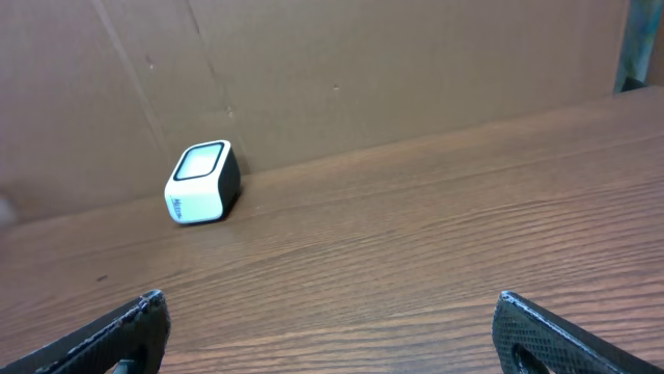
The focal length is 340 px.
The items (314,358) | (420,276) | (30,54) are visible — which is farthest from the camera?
(30,54)

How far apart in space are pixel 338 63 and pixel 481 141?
0.869 feet

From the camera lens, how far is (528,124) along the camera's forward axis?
55.6cm

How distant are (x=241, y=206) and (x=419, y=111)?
346mm

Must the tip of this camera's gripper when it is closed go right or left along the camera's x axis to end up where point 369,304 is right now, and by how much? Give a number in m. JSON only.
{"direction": "right", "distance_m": 0.038}

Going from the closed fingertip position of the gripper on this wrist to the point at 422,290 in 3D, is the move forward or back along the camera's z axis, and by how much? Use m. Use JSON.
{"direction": "forward", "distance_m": 0.213}

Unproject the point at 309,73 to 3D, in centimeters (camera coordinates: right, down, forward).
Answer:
(-3.2, -18.8, 56.5)

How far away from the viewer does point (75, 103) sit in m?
0.591

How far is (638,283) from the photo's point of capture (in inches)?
10.43

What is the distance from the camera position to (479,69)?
0.559m

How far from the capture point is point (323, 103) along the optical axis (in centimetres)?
58.8

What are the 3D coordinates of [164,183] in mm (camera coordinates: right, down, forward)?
(-326, -4, 663)

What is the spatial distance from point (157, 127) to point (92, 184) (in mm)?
197

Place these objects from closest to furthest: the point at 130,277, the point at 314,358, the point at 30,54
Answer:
the point at 314,358 → the point at 130,277 → the point at 30,54

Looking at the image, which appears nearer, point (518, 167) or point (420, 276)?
point (420, 276)

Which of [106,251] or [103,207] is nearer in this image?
[106,251]

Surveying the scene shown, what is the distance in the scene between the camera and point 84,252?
0.524m

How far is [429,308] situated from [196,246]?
323mm

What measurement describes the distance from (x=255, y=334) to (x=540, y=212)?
32.0 cm

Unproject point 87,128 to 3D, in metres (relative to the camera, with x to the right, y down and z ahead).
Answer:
(-0.443, -0.105, 0.612)

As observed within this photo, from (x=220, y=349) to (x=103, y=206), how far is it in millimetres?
531

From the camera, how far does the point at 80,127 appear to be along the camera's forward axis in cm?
61.1

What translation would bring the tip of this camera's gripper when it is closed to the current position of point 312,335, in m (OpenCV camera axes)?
(-0.014, 0.096, 0.199)

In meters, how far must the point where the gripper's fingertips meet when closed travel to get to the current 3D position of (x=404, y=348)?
0.202

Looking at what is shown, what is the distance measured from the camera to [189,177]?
50.6 cm

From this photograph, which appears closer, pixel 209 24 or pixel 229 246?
pixel 229 246

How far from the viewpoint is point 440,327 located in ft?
0.890
